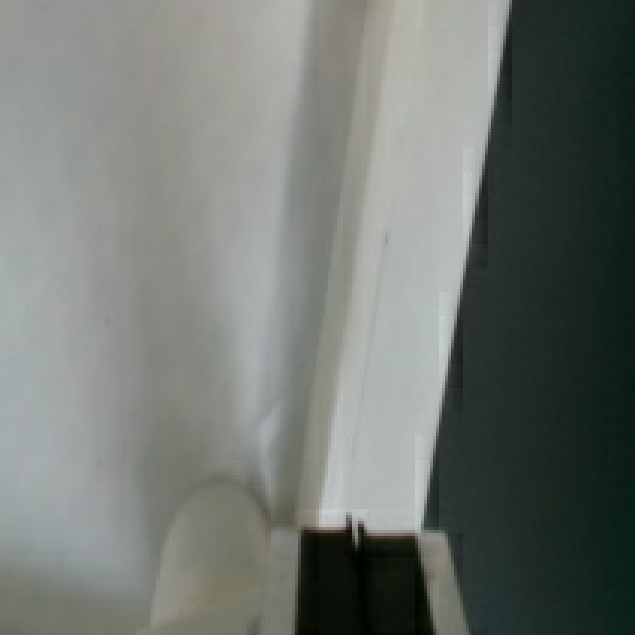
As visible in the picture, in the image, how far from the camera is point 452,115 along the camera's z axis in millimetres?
109

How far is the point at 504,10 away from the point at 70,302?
0.113 m

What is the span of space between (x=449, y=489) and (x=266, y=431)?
6.0 centimetres

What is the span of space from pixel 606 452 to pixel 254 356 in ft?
0.391

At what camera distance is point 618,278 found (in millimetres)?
152

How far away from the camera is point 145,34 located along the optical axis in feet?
0.388

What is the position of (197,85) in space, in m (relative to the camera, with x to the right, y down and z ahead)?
(-0.031, -0.033, 0.122)

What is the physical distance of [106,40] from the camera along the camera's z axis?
0.117 meters

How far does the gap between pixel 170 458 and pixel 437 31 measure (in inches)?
3.63

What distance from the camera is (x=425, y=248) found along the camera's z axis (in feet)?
0.366

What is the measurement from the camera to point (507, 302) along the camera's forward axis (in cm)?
14.6

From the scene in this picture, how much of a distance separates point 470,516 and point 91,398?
4.50 inches

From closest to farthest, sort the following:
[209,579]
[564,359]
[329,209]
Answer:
1. [209,579]
2. [329,209]
3. [564,359]

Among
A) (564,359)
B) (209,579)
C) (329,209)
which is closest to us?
(209,579)

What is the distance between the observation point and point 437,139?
0.359 feet

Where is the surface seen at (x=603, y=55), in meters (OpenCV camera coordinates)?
(0.086, -0.044, 0.142)

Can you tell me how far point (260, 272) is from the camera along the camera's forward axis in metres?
0.130

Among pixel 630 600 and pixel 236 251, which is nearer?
pixel 236 251

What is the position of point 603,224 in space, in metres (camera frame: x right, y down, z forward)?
(0.090, -0.016, 0.148)

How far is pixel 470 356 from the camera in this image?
0.479 feet

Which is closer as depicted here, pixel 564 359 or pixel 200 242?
pixel 200 242

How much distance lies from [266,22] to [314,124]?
0.063 feet

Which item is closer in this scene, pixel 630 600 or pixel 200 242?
pixel 200 242
